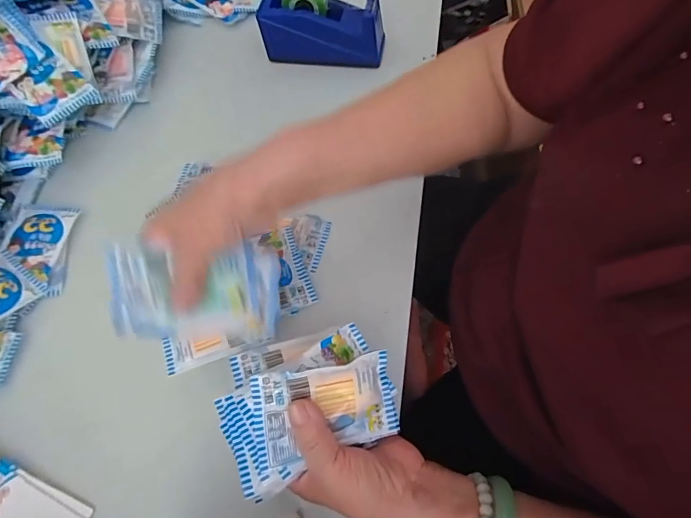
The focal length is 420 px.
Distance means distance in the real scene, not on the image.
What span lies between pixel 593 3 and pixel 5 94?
1.847ft

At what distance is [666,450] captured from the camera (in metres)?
0.192

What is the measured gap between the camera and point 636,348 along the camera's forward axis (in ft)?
0.704

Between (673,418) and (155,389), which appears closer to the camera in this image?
(673,418)

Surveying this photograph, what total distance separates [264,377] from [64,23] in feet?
1.570

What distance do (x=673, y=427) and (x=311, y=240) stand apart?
331mm

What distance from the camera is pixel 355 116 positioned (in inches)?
13.22

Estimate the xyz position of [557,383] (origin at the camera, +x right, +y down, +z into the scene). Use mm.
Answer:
(135, 79, 256)

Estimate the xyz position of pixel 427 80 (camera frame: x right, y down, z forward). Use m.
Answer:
(0.068, -0.146, 0.338)

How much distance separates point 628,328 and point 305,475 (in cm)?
23.4

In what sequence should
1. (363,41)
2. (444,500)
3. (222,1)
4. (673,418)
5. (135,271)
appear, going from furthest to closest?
(222,1) → (363,41) → (135,271) → (444,500) → (673,418)

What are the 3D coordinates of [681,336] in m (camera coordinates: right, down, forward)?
(0.169, 0.039, 0.199)

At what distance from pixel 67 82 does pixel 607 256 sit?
55.3 cm

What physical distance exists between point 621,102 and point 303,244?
0.977 feet

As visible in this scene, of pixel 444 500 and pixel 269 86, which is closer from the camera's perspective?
pixel 444 500

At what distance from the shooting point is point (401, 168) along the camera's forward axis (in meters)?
0.362

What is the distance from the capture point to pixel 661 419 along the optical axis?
19.6 centimetres

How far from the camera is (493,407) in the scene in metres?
0.349

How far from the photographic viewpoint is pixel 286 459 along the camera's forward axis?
29.4cm

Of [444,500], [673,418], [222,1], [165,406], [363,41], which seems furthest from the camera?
[222,1]

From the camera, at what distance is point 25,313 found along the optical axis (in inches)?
17.27

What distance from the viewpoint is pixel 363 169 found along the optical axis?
351 mm
